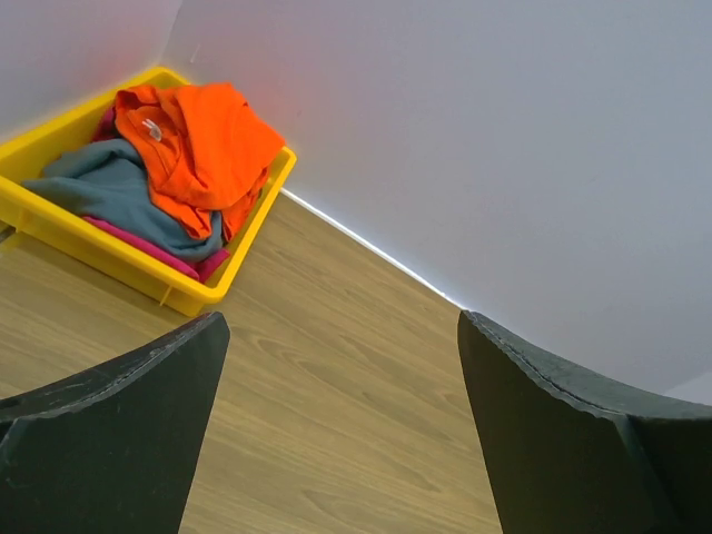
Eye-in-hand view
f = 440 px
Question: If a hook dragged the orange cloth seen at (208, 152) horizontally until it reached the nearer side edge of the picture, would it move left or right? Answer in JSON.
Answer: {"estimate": "left"}

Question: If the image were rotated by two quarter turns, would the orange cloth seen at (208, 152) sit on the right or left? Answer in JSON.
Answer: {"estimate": "right"}

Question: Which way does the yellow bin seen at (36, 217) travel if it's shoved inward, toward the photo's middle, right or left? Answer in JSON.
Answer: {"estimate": "right"}

